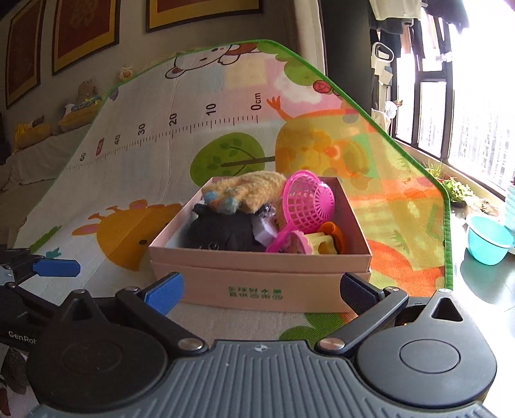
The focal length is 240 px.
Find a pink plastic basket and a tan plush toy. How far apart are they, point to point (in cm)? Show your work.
Pink plastic basket: at (308, 199), depth ~ 26.3 cm
Tan plush toy: at (247, 192), depth ~ 24.8 cm
Difference in the image plane ~ 6.7 cm
Depth difference = 26.3 - 24.8 = 1.5 cm
Distance = sqrt(difference in the image plane**2 + depth difference**2) = sqrt(6.7**2 + 1.5**2) = 6.9 cm
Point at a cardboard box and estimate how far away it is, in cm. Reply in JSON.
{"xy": [304, 283], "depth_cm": 19.3}
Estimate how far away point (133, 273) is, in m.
0.27
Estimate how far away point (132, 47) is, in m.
1.04
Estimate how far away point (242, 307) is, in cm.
21.7
